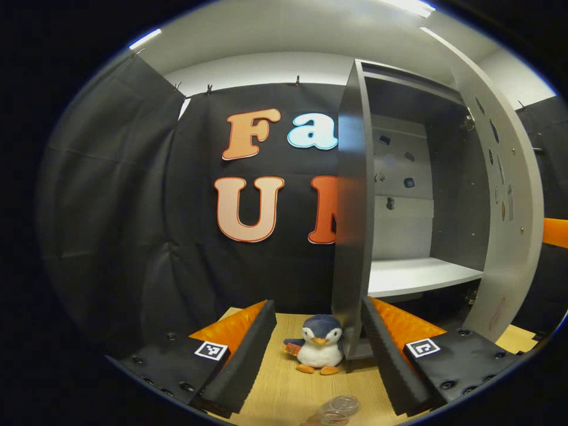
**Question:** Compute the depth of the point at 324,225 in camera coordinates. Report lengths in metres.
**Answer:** Depth: 0.721 m.

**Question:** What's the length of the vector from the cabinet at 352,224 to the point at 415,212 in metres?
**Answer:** About 0.339 m, straight-line.

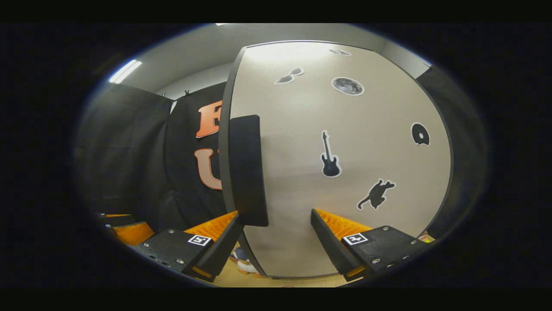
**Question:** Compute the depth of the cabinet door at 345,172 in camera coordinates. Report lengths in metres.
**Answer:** Depth: 0.141 m.

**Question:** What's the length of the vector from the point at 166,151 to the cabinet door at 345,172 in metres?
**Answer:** About 1.004 m, straight-line.

